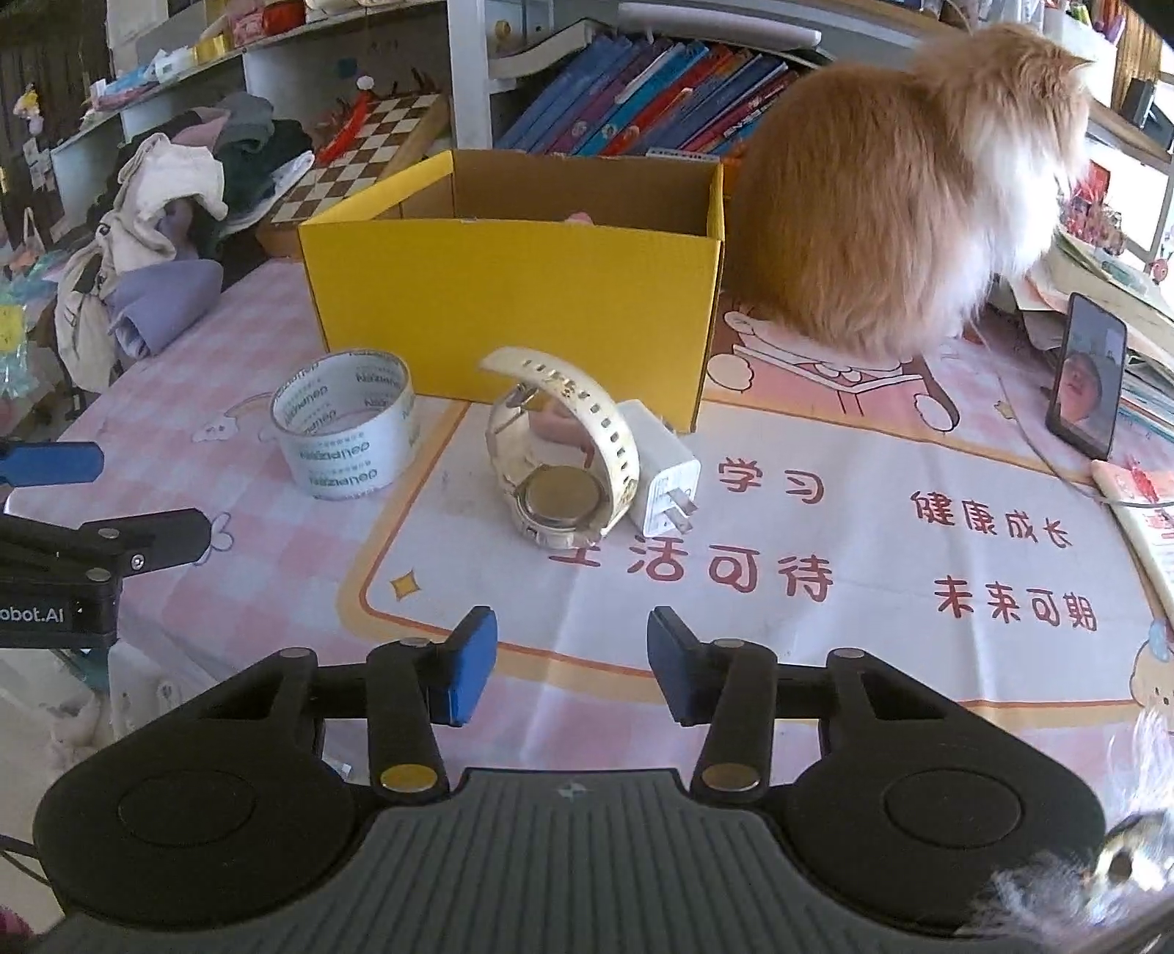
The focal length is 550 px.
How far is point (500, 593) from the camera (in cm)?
24.0
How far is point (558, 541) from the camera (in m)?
0.248
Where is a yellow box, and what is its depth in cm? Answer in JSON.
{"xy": [454, 260], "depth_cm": 26.9}
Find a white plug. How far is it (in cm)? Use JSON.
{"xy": [670, 472], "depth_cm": 23.4}
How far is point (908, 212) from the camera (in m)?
0.314
